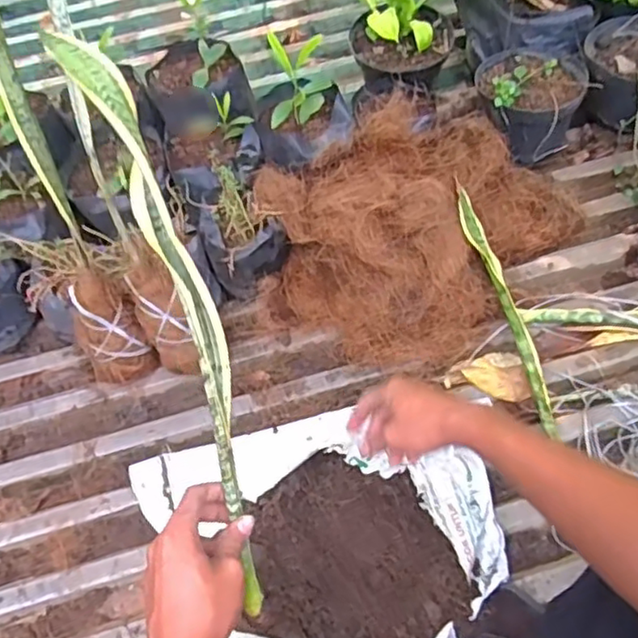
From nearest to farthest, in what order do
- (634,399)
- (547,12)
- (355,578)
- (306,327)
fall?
(355,578), (634,399), (306,327), (547,12)

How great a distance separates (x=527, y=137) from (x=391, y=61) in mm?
273

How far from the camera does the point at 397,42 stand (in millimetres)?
1006

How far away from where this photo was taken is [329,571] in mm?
695

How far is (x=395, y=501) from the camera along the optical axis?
745 mm

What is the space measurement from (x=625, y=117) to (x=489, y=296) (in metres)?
0.376

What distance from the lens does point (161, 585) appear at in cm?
46.6

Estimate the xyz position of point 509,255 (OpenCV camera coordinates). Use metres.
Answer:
(0.278, -0.093, 0.916)

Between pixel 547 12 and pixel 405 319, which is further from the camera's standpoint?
pixel 547 12

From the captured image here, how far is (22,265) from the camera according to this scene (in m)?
0.949

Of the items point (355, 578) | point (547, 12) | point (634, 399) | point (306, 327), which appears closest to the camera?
point (355, 578)

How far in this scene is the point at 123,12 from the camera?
1.428 metres

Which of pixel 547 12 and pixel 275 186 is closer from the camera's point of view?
pixel 275 186

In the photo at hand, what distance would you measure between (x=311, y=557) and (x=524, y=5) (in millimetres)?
974

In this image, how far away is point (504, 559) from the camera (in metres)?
0.712

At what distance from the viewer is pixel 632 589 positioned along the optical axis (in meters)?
0.393

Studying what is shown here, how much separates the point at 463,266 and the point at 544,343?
15.7cm

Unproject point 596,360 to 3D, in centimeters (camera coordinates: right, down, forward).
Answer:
(36.9, 5.5, 82.7)

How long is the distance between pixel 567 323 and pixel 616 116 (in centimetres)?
37.0

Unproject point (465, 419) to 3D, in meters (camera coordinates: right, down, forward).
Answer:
(0.123, 0.084, 0.528)

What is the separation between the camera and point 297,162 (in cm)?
95.8

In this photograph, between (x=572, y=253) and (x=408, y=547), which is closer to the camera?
(x=408, y=547)

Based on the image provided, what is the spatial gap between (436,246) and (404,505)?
362 mm
